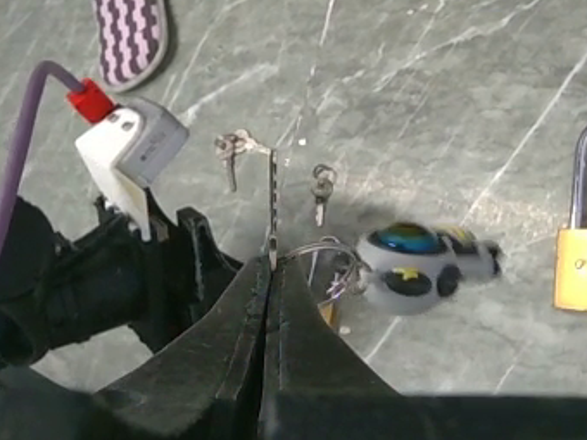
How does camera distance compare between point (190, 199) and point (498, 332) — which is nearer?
point (498, 332)

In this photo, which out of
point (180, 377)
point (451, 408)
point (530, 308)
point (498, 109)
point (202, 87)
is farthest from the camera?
point (202, 87)

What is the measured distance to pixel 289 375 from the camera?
85mm

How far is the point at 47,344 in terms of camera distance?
36.0 centimetres

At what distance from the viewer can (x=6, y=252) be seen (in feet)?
1.022

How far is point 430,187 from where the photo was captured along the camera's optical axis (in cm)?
44.6

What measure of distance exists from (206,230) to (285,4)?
242 millimetres

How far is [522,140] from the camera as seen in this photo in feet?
1.369

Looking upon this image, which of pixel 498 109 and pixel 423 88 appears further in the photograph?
pixel 423 88

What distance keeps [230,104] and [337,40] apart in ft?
0.347

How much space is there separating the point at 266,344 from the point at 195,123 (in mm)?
492

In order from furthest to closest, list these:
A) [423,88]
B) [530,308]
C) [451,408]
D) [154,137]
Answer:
1. [423,88]
2. [530,308]
3. [154,137]
4. [451,408]

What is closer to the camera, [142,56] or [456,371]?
[456,371]

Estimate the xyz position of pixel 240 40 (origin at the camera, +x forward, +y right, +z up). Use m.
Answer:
(0.561, -0.044, 0.150)

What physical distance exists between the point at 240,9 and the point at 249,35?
0.028m

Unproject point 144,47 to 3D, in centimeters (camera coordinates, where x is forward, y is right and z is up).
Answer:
(59.9, -13.3, 15.4)

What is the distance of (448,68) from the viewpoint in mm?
453

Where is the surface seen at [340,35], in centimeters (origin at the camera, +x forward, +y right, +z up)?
(50.6, 3.6, 13.9)

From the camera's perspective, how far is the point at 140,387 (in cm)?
8.1

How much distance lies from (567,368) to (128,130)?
0.277 metres

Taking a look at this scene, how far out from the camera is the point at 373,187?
46.9 centimetres

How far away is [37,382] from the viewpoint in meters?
0.632

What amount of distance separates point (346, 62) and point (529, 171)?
162 millimetres
